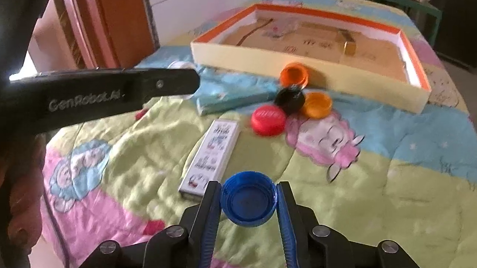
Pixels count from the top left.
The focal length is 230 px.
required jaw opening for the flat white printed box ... 28 mm
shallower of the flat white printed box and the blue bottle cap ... the blue bottle cap
